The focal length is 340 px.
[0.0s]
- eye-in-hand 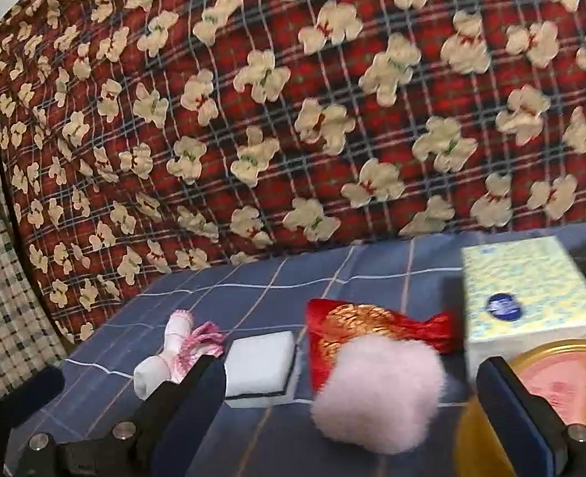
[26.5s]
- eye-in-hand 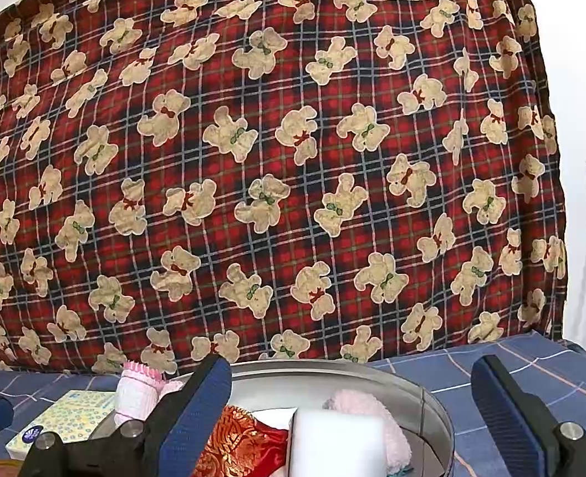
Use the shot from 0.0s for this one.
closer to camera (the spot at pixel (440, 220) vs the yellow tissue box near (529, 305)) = the yellow tissue box near (529, 305)
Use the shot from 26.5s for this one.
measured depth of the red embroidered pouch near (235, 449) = 17 cm
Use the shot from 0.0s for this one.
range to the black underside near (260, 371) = 23 cm
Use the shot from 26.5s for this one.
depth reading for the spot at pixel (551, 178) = 42 cm
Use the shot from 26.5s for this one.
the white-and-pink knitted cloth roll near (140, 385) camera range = 16 cm
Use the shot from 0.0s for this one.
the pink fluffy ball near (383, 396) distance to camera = 17 cm
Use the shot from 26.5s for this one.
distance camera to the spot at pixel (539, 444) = 5 cm
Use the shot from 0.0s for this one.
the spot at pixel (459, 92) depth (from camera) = 34 cm
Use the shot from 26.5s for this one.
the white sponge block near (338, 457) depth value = 15 cm
